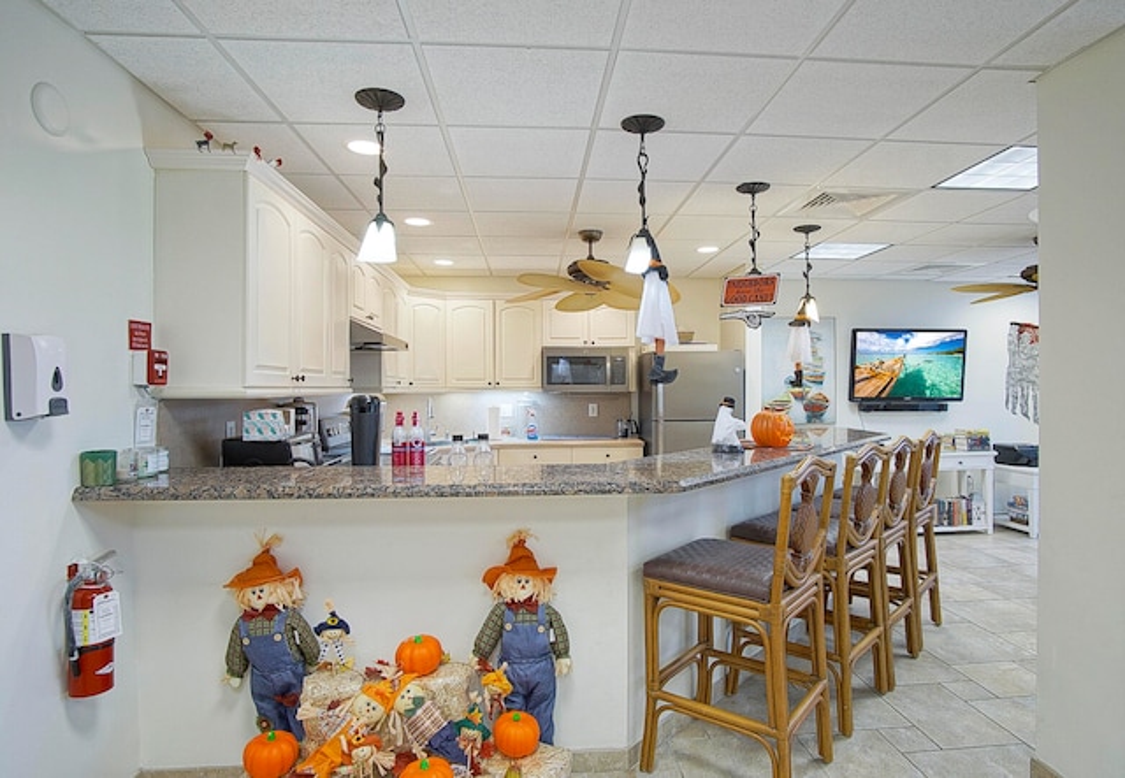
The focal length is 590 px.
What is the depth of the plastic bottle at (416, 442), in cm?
252.9
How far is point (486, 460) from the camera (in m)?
2.913
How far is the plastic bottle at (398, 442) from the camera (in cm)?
256.2
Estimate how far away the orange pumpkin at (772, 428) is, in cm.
314.6
